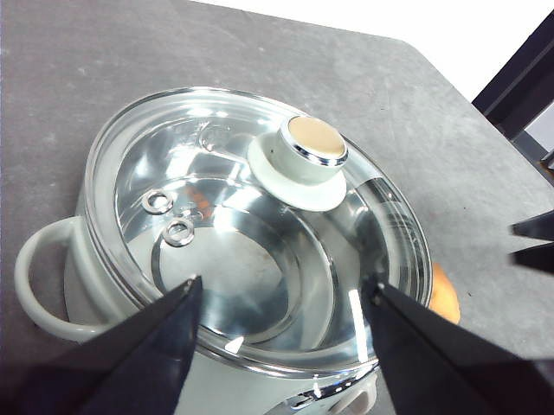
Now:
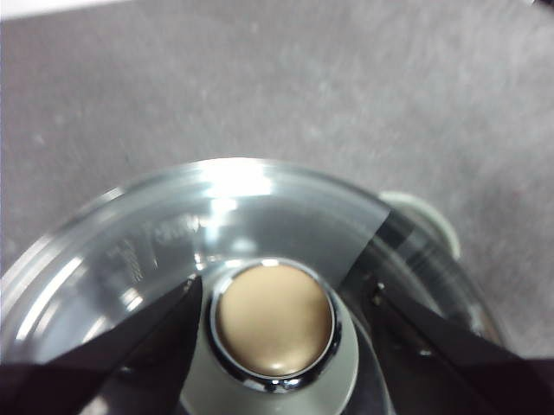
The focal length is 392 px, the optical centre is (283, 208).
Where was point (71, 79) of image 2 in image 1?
[112, 37]
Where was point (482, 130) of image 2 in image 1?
[416, 168]
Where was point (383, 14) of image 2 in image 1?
[357, 73]
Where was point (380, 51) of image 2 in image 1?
[352, 96]
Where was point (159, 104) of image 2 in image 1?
[181, 76]
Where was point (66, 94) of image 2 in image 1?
[107, 46]
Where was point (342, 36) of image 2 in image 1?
[325, 77]
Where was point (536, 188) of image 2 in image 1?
[447, 215]
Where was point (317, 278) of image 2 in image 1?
[336, 135]
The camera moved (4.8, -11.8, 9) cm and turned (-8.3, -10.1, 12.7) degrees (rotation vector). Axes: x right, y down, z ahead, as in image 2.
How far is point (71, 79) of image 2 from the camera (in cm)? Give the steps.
Match in image 1: (112, 37)
Lens distortion: small
Without the rotation = (112, 37) rotated by (8.3, 10.1, -12.7) degrees = (142, 15)
Parallax in x = 142 − 71 = 71 px
Pixels from centre = 142 − 283 = -141 px
Depth = (focal length × move right − pixels from centre × move ahead) / parallax = (392 × 4.8 − (-141) × 9) / 71 = (1881.6 − (-1269)) / 71 = 3150.6 / 71 = 44.4 cm
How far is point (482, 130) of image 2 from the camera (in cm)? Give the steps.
Match in image 1: (416, 168)
Lens distortion: small
Without the rotation = (416, 168) rotated by (8.3, 10.1, -12.7) degrees = (484, 64)
Parallax in y = 64 − 130 = -66 px
Pixels from centre = 64 − 208 = -144 px
Depth = (focal length × move down − pixels from centre × move ahead) / parallax = (392 × (-11.8) − (-144) × 9) / (-66) = (-4625.6 − (-1296)) / (-66) = -3329.6 / (-66) = 50.4 cm
